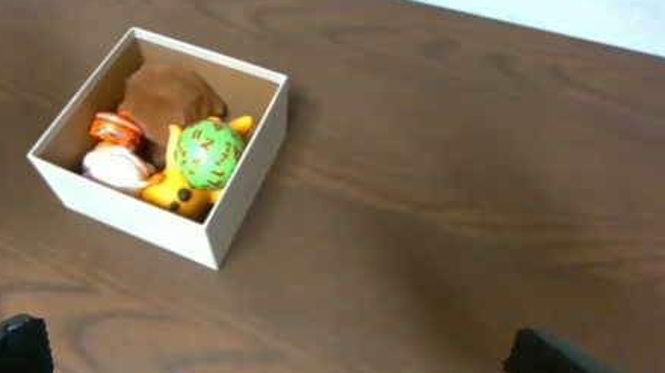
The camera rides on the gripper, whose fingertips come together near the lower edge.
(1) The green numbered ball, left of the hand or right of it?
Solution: left
